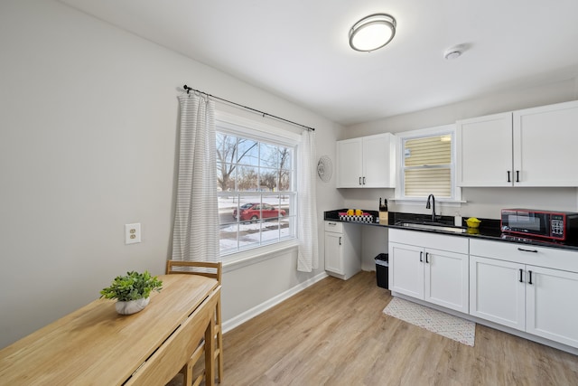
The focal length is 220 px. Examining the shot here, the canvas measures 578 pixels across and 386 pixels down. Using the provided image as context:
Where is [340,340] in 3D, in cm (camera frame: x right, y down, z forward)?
(50, 143, 210)

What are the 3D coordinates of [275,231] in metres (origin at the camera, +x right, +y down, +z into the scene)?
(-0.17, 0.52, 2.88)

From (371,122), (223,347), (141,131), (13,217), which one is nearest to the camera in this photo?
(13,217)

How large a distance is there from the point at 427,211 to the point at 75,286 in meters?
3.95

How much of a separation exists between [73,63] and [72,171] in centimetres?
71

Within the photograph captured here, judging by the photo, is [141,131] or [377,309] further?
[377,309]

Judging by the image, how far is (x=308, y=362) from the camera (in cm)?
183

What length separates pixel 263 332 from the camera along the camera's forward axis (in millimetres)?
2209

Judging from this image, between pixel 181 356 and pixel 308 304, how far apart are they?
1.93 meters

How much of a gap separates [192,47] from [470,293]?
3652mm

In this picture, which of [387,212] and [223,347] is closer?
[223,347]

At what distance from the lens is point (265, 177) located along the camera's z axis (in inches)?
108

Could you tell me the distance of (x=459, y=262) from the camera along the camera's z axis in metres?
2.39

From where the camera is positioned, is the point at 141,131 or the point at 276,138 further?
the point at 276,138

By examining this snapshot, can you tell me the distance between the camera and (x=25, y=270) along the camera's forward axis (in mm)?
1285

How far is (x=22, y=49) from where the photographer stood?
4.19 feet

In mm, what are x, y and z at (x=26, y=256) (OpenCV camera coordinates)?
(-1564, 377, 1288)

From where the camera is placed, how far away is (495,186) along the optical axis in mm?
2521

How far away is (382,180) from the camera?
3365 millimetres

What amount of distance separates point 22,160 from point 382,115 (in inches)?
155

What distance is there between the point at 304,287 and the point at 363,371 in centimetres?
146

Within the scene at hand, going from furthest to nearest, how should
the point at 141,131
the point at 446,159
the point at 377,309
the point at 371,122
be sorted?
1. the point at 371,122
2. the point at 446,159
3. the point at 377,309
4. the point at 141,131

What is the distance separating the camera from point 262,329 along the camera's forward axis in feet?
7.39
